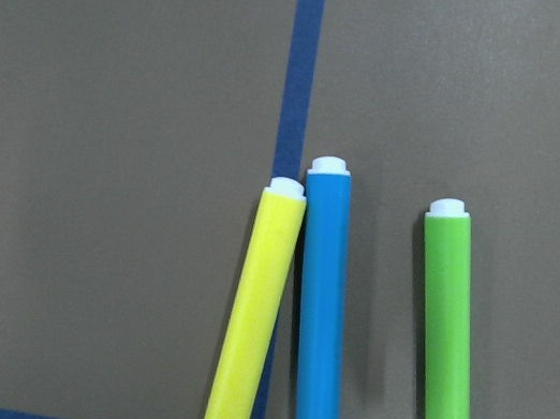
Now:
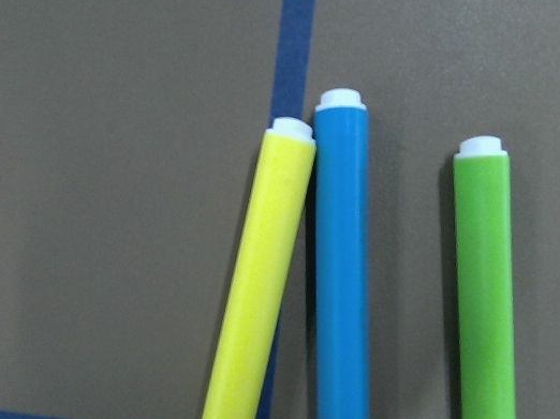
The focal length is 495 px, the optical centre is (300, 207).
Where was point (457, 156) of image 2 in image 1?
[427, 215]
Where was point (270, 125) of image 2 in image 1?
[269, 184]
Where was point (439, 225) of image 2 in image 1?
[411, 270]
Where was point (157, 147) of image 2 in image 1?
[176, 196]
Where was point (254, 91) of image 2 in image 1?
[260, 152]
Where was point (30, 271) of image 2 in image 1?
[66, 297]
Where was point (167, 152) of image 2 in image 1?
[185, 201]
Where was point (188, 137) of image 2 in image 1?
[202, 189]
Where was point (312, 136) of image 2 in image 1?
[304, 194]
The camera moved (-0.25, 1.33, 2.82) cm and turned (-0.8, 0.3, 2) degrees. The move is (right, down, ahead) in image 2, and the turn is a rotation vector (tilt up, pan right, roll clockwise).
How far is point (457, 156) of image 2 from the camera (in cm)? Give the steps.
Match in image 1: (427, 215)
Lens distortion: small
Without the rotation = (427, 215) rotated by (0.8, -0.3, -2) degrees = (424, 204)
Parallax in y = 204 - 156 = 48 px
Pixels from centre = 204 - 207 = -3 px
Depth = (focal length * move down - pixels from centre * move ahead) / parallax = (495 * 1.33 - (-3) * 2.82) / 48 = (658.35 - (-8.46)) / 48 = 666.81 / 48 = 13.9 cm
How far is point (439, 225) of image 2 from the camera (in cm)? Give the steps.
Match in image 1: (411, 270)
Lens distortion: small
Without the rotation = (411, 270) rotated by (0.8, -0.3, -2) degrees = (410, 259)
Parallax in y = 259 - 225 = 34 px
Pixels from centre = 259 - 207 = 52 px
Depth = (focal length * move down - pixels from centre * move ahead) / parallax = (495 * 1.33 - 52 * 2.82) / 34 = (658.35 - 146.64) / 34 = 511.71 / 34 = 15.1 cm
